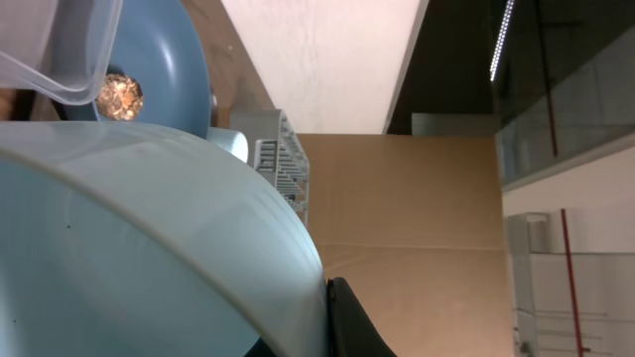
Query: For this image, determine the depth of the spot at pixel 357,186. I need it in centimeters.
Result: Roughly 115.7 centimeters.
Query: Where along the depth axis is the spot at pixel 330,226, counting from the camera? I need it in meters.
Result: Roughly 1.133 meters.
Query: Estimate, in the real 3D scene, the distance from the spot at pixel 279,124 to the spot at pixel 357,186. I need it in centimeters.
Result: Roughly 58.9 centimeters.
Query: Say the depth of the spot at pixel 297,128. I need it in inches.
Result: Roughly 46.1 inches.
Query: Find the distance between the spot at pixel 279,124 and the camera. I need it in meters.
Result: Roughly 0.625 meters.
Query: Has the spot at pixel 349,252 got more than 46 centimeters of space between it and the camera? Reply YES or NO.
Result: YES.
